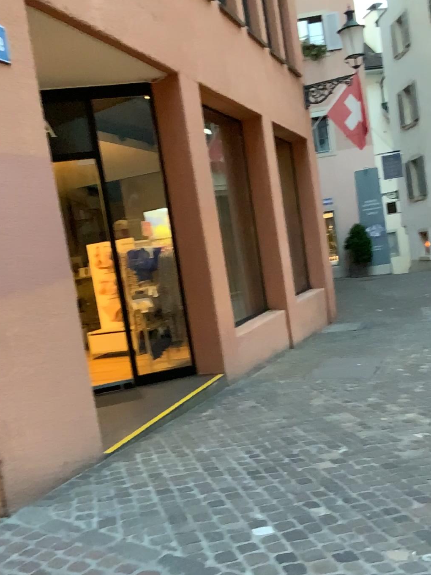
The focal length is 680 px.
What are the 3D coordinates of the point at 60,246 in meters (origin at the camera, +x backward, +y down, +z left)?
(-4.22, -0.25, 0.95)

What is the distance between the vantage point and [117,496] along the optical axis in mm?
3477

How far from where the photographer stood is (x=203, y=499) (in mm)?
3320

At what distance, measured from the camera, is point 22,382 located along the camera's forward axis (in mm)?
3709

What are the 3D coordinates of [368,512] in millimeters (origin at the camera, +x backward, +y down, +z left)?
(-2984, 1011, -685)

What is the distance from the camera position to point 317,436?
4.37 metres

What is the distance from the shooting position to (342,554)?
258 cm

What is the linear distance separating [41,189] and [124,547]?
2202mm

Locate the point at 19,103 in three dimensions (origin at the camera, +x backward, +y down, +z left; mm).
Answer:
(-3956, -1051, 1121)

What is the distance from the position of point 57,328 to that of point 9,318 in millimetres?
419

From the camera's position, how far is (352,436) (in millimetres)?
4312

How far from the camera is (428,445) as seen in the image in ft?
13.1

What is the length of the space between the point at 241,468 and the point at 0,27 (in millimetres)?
2831

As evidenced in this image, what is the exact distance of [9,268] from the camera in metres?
3.72

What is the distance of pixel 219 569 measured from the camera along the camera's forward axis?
2.56 meters

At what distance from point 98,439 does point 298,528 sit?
1.97 metres
